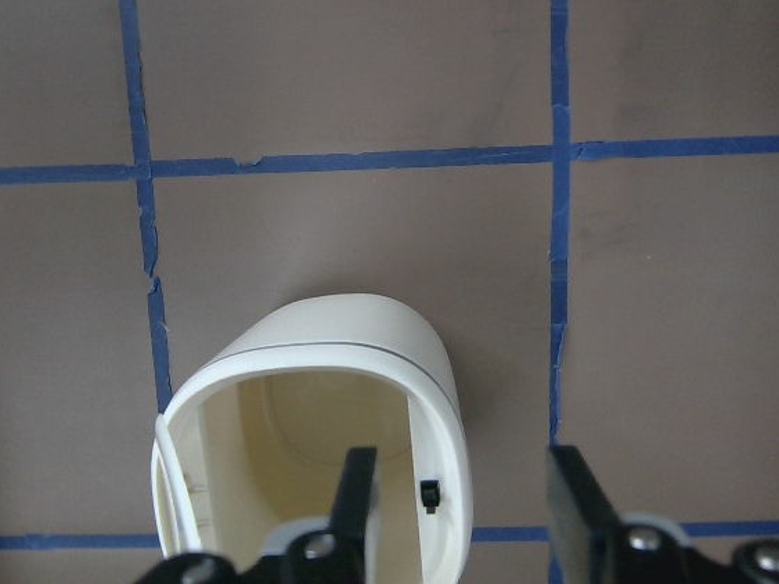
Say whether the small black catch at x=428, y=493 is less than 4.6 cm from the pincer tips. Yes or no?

No

